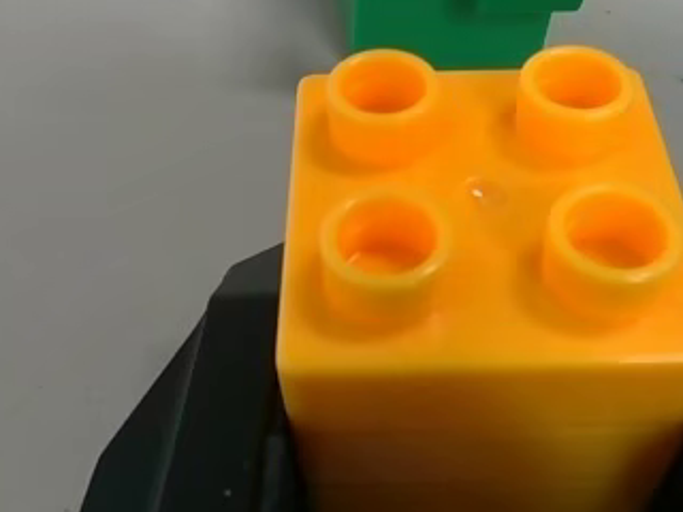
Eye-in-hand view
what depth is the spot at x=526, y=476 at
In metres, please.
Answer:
The depth is 0.073m.
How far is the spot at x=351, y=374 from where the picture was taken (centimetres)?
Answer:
It's 6.3cm away.
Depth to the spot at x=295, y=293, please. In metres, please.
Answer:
Somewhere near 0.067m.
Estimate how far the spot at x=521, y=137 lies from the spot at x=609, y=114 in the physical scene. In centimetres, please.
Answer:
Best guess: 0.8cm.
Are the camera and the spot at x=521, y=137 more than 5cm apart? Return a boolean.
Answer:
True
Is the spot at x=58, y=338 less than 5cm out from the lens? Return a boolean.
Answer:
False
